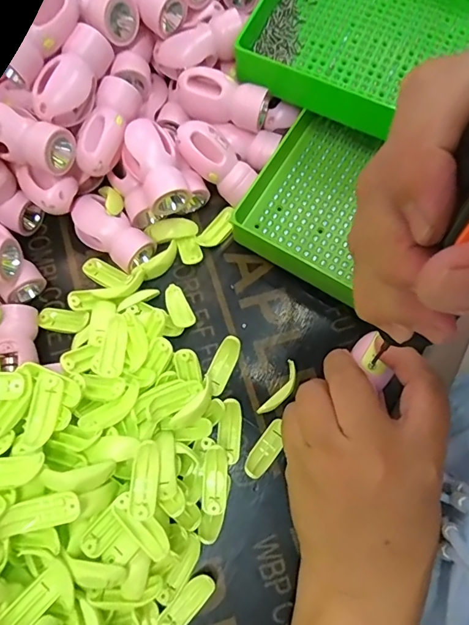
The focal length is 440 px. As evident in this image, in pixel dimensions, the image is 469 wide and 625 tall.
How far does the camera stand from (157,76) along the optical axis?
339 millimetres

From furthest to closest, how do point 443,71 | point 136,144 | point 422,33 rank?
1. point 422,33
2. point 136,144
3. point 443,71

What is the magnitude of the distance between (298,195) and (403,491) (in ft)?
0.706

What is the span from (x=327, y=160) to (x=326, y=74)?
2.36 inches

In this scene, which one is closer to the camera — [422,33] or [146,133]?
[146,133]

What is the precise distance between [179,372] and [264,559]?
0.130 meters

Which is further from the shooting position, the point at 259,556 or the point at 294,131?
the point at 294,131

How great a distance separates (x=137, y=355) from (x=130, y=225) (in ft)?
0.321

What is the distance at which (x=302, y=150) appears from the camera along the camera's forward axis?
1.120 feet

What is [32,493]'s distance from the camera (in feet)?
0.771

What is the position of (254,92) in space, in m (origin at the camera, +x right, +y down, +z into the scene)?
(0.014, -0.156, 0.308)

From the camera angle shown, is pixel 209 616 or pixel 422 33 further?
pixel 422 33

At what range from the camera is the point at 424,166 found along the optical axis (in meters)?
0.121

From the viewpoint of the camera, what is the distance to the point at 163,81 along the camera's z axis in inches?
13.42

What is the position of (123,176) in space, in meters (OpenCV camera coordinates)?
(-0.081, -0.099, 0.318)

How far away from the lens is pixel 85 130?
0.292 metres

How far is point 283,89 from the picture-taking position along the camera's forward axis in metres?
0.308

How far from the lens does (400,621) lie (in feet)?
0.710

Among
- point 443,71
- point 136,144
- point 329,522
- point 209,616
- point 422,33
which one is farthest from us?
point 422,33

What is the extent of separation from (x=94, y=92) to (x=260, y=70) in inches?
4.53

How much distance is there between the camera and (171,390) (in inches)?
11.11

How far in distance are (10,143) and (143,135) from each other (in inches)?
3.32

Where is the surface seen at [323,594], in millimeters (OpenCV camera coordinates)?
(47, 149, 230)
